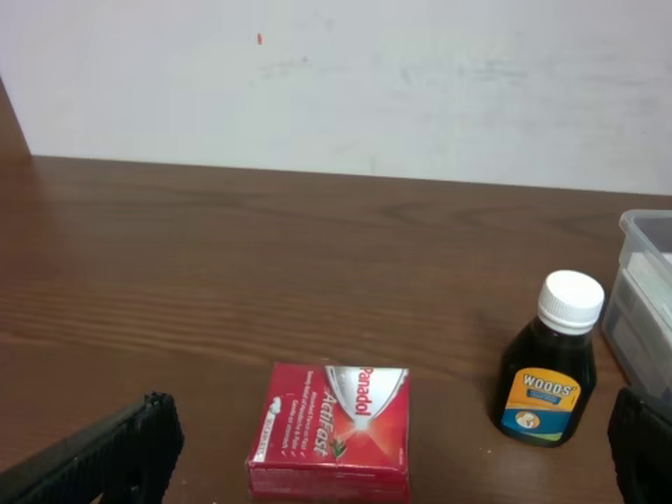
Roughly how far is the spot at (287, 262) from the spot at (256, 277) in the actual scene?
1.4 inches

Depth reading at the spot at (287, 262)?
17.7 inches

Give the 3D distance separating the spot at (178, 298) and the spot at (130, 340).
2.2 inches

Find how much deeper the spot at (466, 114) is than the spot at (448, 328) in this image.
7.6 inches

